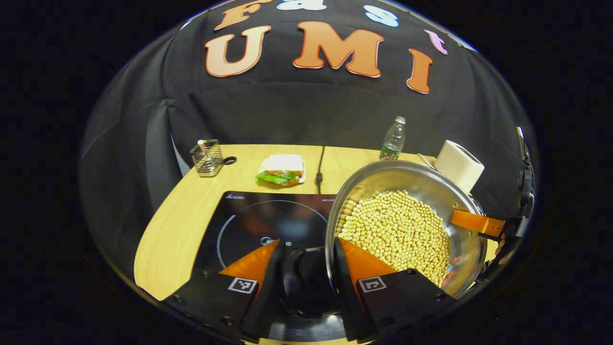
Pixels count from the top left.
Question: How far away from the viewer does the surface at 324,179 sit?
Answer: approximately 0.471 metres

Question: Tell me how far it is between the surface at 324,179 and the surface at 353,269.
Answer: approximately 0.394 metres

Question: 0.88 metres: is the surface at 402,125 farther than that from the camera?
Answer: no

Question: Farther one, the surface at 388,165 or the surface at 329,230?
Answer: the surface at 388,165

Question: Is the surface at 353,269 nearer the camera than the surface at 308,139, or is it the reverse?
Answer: the surface at 353,269

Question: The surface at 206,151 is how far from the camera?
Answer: approximately 0.388 metres

